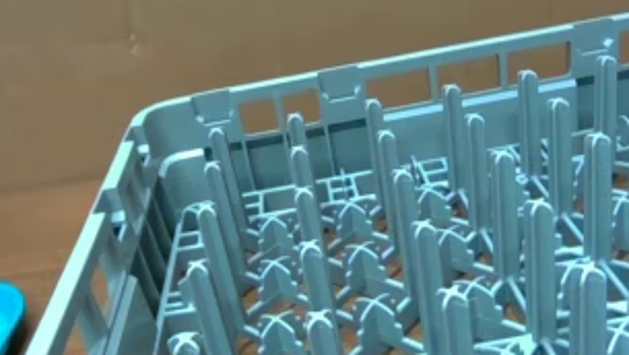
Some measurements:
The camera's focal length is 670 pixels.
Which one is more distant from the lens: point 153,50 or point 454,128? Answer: Point 153,50
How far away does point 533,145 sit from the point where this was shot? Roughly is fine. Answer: Approximately 47 centimetres
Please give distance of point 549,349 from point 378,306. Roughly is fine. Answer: Approximately 9 centimetres
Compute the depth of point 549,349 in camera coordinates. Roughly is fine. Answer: Approximately 32 centimetres
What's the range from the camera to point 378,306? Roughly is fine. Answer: Approximately 37 centimetres
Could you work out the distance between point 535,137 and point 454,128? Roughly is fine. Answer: Approximately 6 centimetres
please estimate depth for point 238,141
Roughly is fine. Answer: Approximately 50 centimetres
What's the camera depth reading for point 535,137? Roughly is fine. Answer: Approximately 47 centimetres
